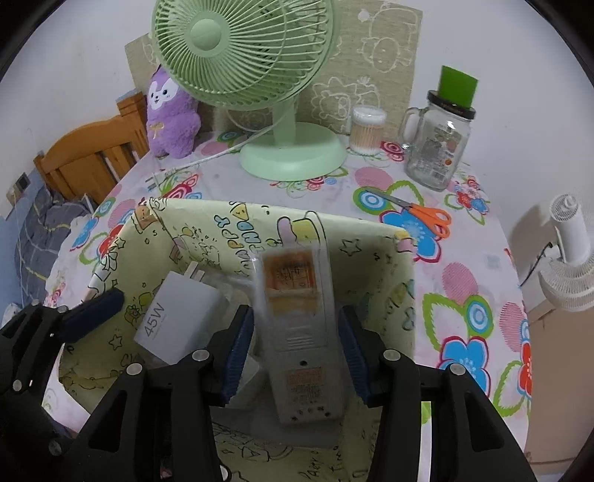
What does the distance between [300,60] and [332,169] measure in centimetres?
17.8

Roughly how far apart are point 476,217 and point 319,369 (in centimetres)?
32.0

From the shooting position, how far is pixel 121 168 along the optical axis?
51.3 cm

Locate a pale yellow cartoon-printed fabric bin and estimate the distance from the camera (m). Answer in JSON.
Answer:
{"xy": [371, 237], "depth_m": 0.132}

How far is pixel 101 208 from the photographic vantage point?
0.311 m

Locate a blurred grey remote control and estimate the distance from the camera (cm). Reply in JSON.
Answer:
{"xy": [297, 326], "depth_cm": 12.0}

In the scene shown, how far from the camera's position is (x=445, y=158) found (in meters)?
0.245

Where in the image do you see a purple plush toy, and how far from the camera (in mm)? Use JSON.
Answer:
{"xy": [171, 115], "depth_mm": 312}

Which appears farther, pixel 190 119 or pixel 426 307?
pixel 190 119

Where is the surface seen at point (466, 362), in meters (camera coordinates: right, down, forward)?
(0.165, 0.104, 0.156)

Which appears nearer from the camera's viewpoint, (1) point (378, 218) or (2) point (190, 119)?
(1) point (378, 218)

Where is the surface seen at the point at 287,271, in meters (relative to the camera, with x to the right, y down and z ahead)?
(-0.005, 0.009, 0.125)

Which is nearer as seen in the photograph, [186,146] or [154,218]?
[154,218]

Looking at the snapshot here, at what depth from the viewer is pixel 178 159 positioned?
1.225 feet

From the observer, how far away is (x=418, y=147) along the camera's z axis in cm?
26.8

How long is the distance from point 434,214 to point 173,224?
30.3 centimetres

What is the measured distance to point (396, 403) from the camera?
0.052m

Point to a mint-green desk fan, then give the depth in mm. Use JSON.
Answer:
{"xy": [259, 74], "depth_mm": 164}

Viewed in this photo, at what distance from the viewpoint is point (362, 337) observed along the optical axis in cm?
9.0

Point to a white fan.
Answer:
[568, 267]

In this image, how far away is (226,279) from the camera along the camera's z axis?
0.199m

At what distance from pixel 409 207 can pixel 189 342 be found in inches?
11.27
